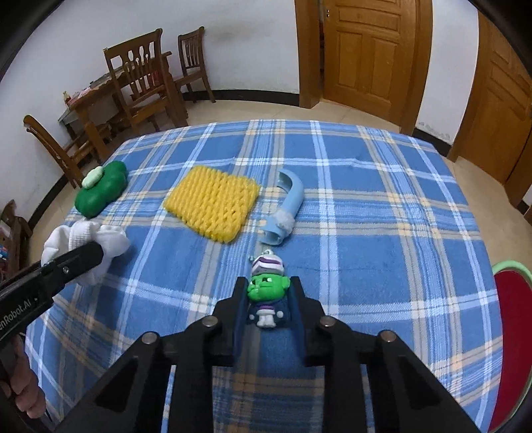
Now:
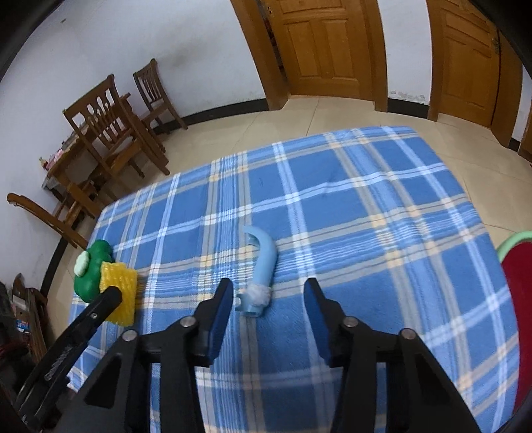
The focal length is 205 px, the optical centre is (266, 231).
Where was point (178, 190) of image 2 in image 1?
[212, 135]
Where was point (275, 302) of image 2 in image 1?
[295, 237]
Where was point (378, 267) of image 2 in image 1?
[391, 231]
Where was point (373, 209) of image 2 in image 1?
[391, 188]
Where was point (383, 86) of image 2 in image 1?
[414, 115]
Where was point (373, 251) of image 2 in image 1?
[387, 218]
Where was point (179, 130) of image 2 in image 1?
[206, 101]
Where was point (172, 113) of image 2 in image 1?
[205, 83]
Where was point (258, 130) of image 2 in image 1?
hidden
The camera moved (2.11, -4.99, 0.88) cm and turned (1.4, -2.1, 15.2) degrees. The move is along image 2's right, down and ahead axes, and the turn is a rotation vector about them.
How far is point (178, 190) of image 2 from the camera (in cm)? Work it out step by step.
In image 1: (212, 135)
Lens distortion: too large to triangulate
Depth ≈ 25.8 cm
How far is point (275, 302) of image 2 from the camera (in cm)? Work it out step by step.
In image 1: (295, 237)
Lens distortion: small
Corrected for the turn = (295, 237) rotated by (-1.4, 2.1, -15.2) degrees = (304, 233)
Parallax in y = 233 − 302 = -69 px
Pixels from centre = 233 − 231 = 2 px
Depth = (focal length × move down − pixels from centre × move ahead) ÷ parallax = (205 × (-4.99) − 2 × 0.88) ÷ (-69) = (-1022.95 − 1.76) ÷ (-69) = -1024.71 ÷ (-69) = 14.9 cm
